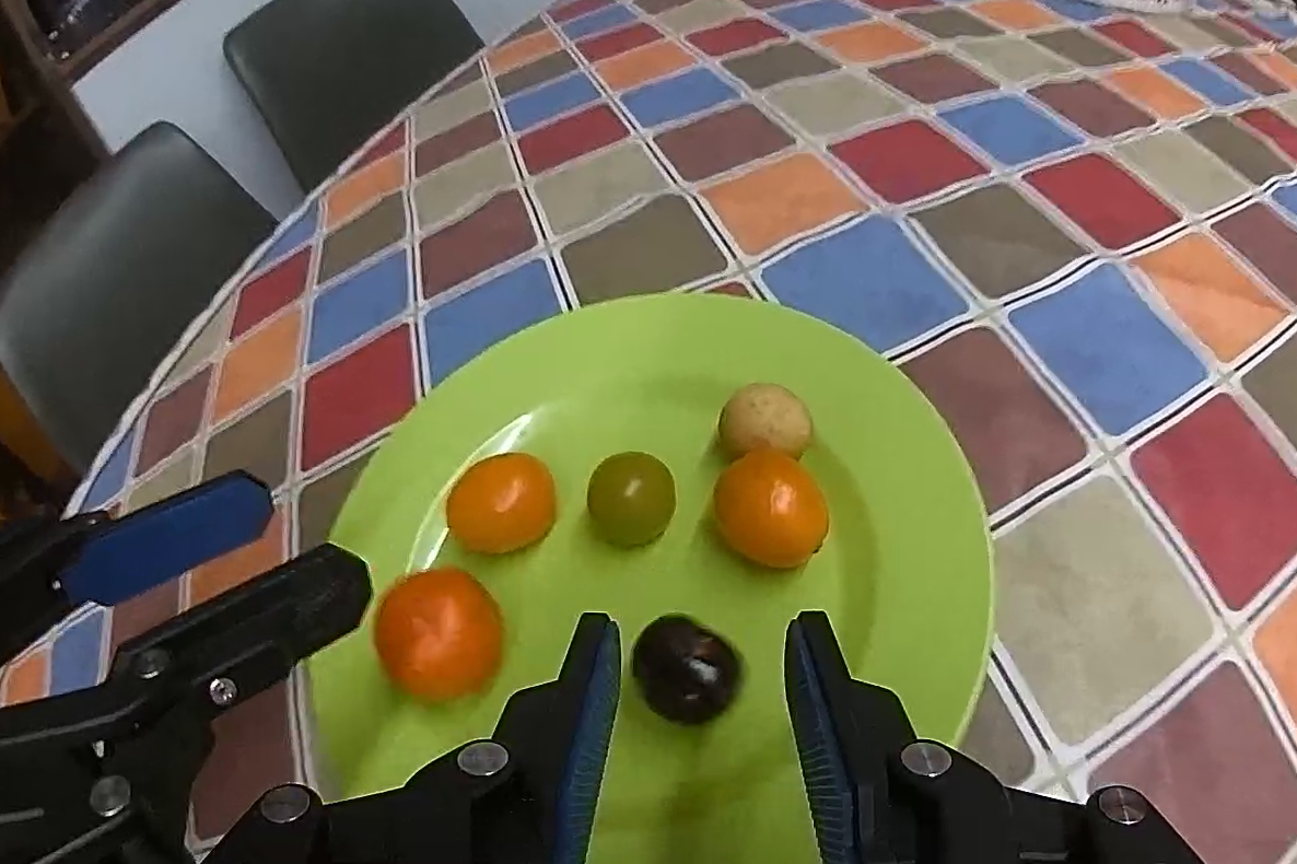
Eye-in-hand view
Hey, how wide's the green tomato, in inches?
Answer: 1 inch
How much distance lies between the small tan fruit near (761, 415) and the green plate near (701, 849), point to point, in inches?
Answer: 5 inches
